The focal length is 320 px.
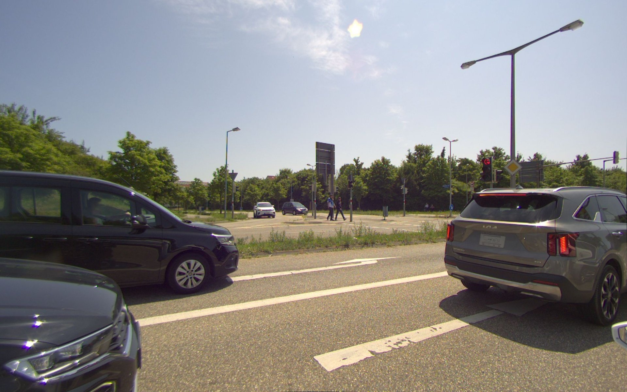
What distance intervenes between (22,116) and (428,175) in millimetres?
55173

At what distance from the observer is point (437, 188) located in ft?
187

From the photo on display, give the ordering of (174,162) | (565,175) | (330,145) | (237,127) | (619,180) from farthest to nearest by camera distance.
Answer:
(619,180)
(565,175)
(174,162)
(330,145)
(237,127)

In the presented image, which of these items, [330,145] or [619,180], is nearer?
[330,145]

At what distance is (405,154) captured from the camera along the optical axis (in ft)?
223

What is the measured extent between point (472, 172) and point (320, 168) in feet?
166

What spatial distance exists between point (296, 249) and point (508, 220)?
5.80m

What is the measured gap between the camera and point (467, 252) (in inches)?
180

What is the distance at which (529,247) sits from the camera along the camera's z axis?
13.0 ft

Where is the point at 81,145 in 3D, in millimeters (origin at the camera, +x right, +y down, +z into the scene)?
(-28350, -6181, 38871)

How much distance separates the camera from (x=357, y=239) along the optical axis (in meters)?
10.4

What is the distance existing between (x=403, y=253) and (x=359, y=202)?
2323 inches

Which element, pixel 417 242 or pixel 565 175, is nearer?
pixel 417 242

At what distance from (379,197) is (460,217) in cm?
5976

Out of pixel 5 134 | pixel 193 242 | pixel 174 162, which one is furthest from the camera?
pixel 174 162

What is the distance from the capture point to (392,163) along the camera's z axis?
6710 centimetres

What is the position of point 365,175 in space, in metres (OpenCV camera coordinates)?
(10.13, -4.49, 65.41)

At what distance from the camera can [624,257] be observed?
14.0 ft

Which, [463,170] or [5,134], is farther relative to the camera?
[463,170]

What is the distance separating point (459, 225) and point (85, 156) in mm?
37253

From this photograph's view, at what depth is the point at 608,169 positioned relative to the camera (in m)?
76.9

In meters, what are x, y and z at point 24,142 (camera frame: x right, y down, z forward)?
(-18.27, -3.35, 20.12)

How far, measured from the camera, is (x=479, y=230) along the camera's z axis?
4.56 m
